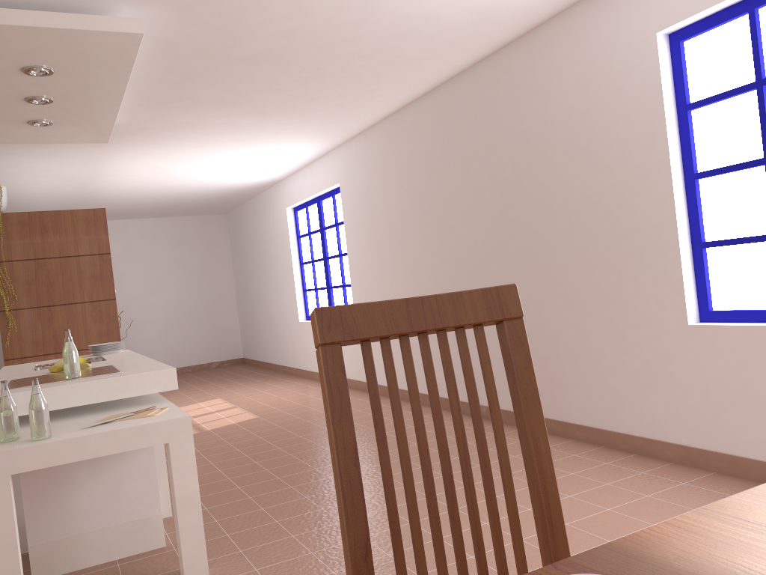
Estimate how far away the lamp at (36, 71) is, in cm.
339.3
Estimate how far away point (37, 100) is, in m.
3.816
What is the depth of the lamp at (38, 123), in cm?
429.1
